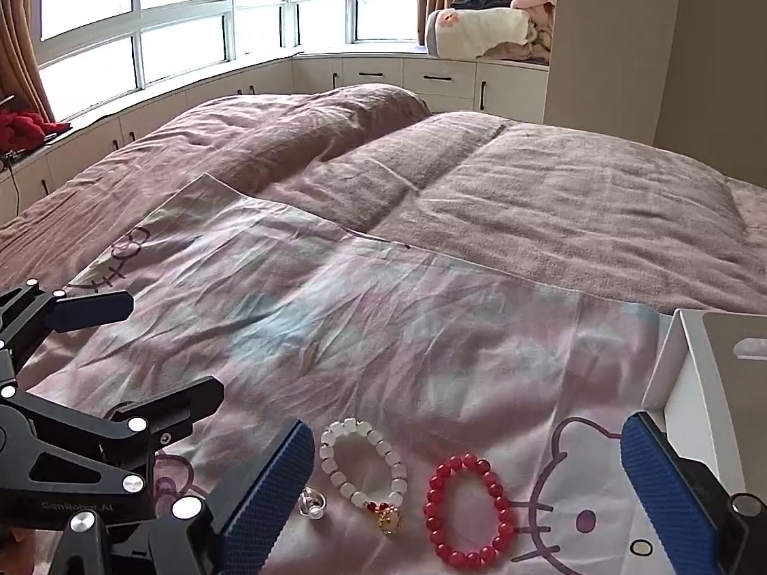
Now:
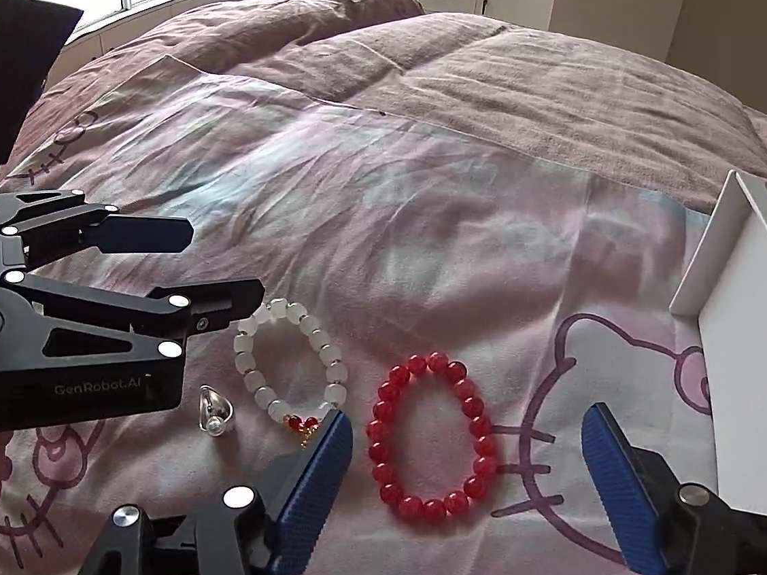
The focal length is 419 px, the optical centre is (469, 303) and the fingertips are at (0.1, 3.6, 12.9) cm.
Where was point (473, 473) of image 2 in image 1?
[498, 534]
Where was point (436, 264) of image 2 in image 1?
[464, 387]
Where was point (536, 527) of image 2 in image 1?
[542, 567]
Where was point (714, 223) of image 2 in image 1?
[666, 348]
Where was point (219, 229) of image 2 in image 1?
[291, 360]
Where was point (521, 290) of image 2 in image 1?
[526, 405]
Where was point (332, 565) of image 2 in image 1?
out of view
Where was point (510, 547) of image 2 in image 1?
out of view
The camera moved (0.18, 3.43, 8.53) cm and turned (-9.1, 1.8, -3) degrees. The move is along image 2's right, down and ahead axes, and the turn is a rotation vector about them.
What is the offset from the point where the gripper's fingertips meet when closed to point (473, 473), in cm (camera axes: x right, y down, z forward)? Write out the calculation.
Same point in image 1: (498, 534)
Lens distortion: too large to triangulate
Depth by eye ≈ 16.4 cm
Right of the camera ≈ 0.1 cm
Down from the camera ≈ 7.1 cm
From the fingertips = (right, down, depth) - fingertips = (0.1, 7.1, 16.4) - (0.1, 3.6, 12.9) = (0.0, 3.5, 3.5) cm
Between the fingers? no
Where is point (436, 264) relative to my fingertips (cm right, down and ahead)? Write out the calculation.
Same point in image 1: (464, 387)
Lens distortion: small
Without the rotation = (464, 387) rotated by (9.1, -1.8, 3) degrees = (448, 319)
Disparity in y = 319 - 264 = 55 px
Pixels from centre = 319 - 303 = 16 px
Depth = (focal length * move down - pixels from centre * move ahead) / disparity = (419 * 3.43 - 16 * 8.53) / 55 = (1437.17 - 136.48) / 55 = 1300.69 / 55 = 23.6 cm
Right of the camera = (x - centre x) * depth / focal length = (436 - 469) * 23.6 / 419 = -1.9 cm
Down from the camera = (y - centre y) * depth / focal length = (264 - 303) * 23.6 / 419 = -2.2 cm
From the fingertips = (right, down, depth) - fingertips = (-1.9, -2.2, 23.6) - (0.1, 3.6, 12.9) = (-2.0, -5.8, 10.7) cm
Between the fingers? no
